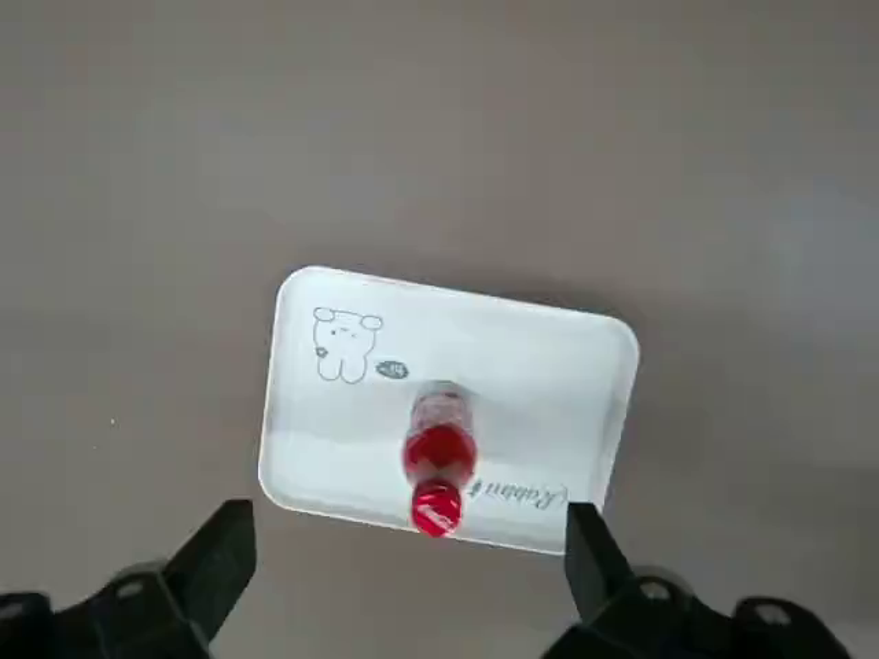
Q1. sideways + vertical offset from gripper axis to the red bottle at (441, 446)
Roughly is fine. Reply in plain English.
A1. To center the red bottle at (441, 446) on the tool axis, the gripper moves 1 cm right and 4 cm down.

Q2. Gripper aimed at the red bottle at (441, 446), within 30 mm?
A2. no

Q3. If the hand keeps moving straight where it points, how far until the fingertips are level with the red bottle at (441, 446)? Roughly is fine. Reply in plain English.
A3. Ignoring sideways offset, the red bottle at (441, 446) is ahead of the fingertips along the gripper's pointing direction by 18 cm.

